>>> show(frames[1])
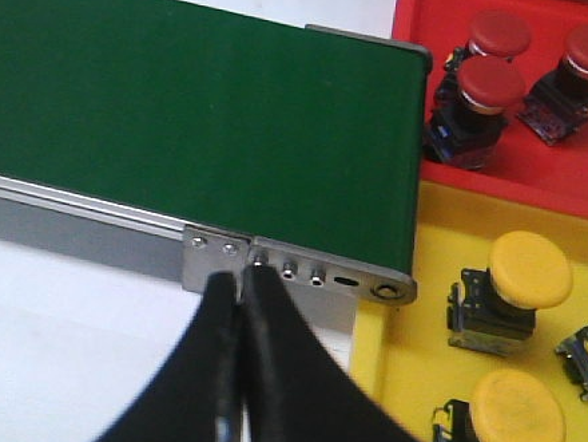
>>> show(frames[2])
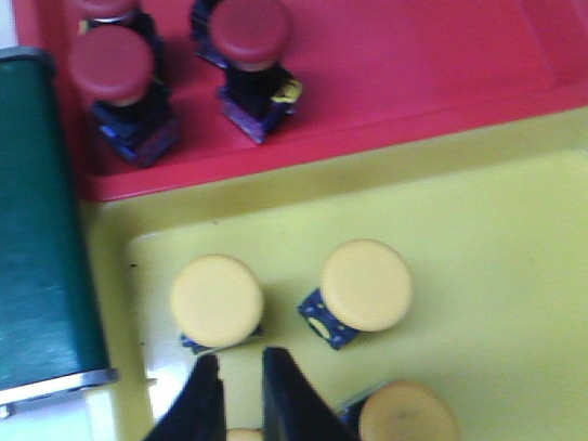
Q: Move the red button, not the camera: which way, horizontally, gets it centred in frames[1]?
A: Left.
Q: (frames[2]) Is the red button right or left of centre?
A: Left.
